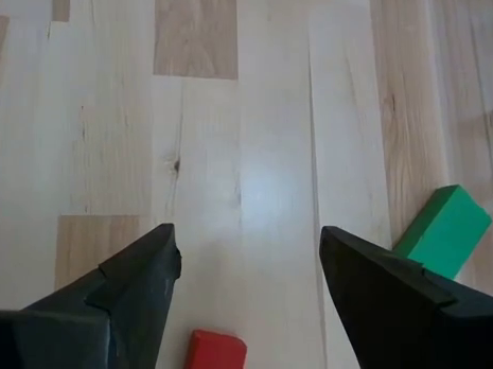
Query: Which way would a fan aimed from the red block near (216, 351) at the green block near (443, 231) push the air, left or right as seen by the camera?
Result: Right
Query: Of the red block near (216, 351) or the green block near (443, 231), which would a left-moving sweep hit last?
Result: The red block
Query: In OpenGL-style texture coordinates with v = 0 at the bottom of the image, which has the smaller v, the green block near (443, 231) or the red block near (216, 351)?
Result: The red block
